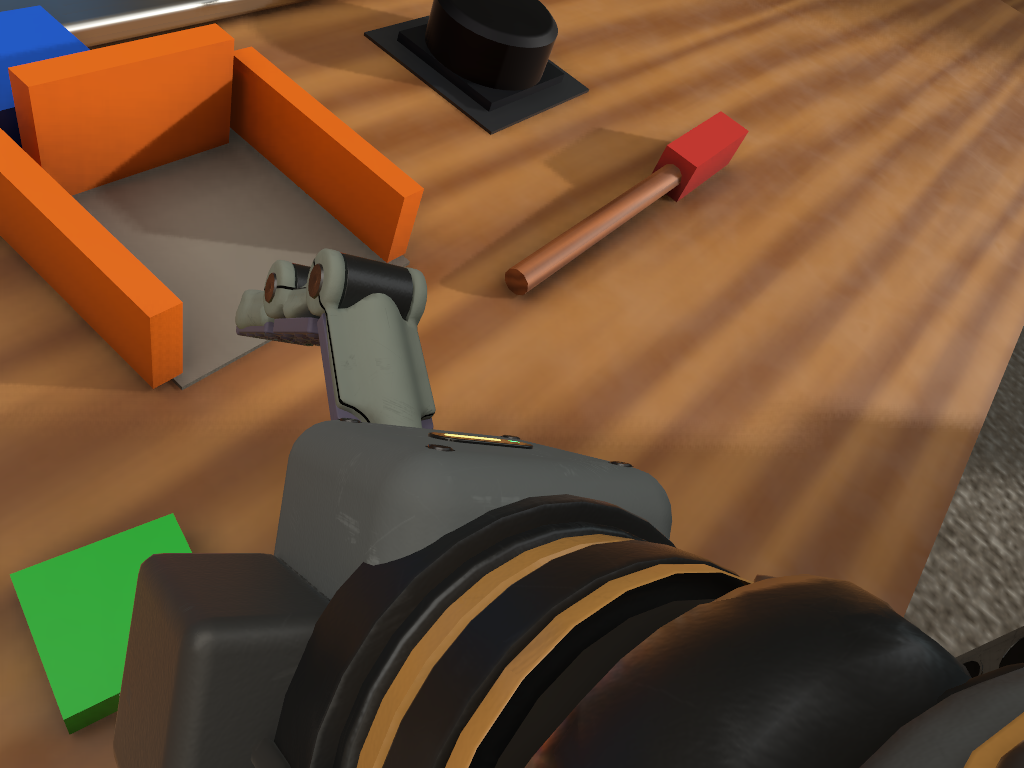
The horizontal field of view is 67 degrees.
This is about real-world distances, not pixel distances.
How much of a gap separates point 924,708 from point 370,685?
2.24 inches

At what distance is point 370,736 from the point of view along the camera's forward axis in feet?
0.284

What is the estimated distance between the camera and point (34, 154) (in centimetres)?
29.6

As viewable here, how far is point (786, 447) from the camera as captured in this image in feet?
1.195

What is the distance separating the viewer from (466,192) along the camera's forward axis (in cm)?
40.5

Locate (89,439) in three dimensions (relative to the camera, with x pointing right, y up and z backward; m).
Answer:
(-0.141, -0.018, -0.259)

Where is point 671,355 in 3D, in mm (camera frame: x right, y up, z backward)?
(77, 14, -378)

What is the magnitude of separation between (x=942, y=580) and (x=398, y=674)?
1553 millimetres

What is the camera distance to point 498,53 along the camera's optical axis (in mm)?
444

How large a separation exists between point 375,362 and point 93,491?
144 millimetres

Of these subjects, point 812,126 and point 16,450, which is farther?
point 812,126

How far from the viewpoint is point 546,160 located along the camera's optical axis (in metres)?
0.447

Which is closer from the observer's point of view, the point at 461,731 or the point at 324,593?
the point at 461,731

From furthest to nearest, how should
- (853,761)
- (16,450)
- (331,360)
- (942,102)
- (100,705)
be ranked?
(942,102)
(16,450)
(100,705)
(331,360)
(853,761)

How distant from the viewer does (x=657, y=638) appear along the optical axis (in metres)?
0.075

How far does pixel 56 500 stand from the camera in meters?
0.244

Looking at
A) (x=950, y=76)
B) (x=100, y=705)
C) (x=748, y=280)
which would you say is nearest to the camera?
(x=100, y=705)

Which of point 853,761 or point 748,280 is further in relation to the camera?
point 748,280

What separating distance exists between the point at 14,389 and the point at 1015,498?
1.811m

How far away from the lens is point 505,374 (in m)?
0.336

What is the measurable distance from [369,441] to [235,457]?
0.175 m

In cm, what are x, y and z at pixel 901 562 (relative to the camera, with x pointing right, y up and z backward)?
(17.1, -7.9, -34.3)

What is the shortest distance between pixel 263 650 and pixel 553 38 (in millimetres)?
440
